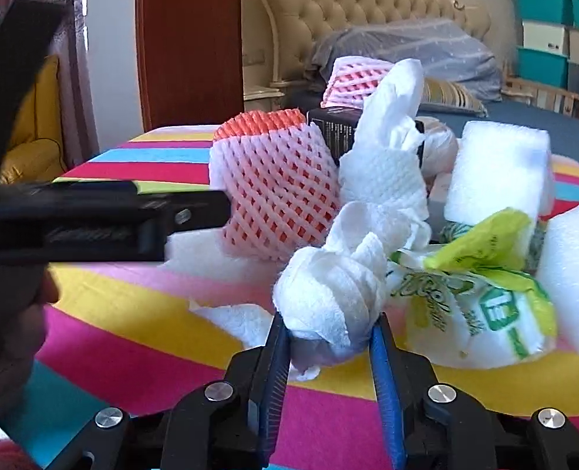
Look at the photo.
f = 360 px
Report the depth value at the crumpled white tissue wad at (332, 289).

4.3 inches

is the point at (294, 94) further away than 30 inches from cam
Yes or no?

yes

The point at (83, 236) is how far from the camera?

5.0 inches

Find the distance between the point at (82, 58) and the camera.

54.9 inches

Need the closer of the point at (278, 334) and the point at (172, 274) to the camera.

the point at (278, 334)

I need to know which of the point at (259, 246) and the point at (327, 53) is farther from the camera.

the point at (327, 53)

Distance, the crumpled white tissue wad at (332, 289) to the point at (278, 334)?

0.8 inches

